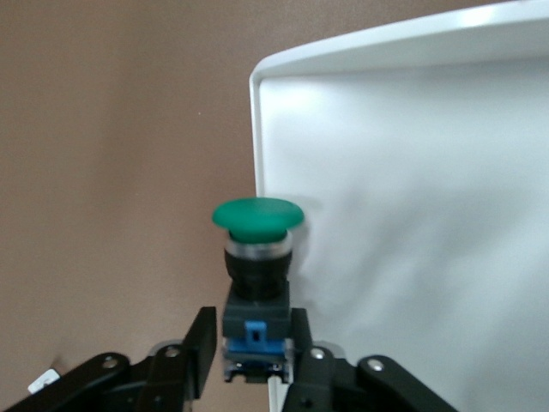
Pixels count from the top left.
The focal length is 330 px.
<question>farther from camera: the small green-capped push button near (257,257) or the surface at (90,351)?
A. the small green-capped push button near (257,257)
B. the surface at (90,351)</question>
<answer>B</answer>
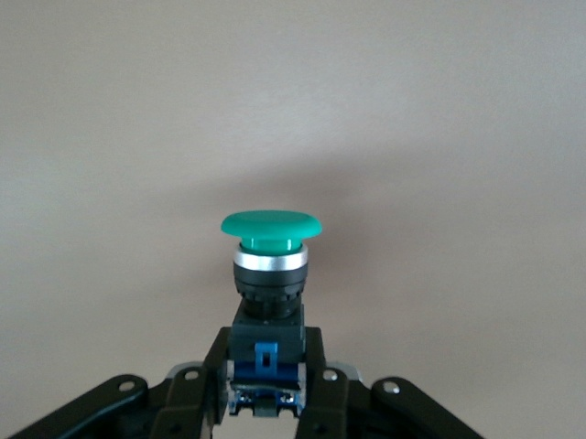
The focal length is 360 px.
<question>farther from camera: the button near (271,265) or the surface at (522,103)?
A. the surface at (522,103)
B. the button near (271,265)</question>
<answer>A</answer>
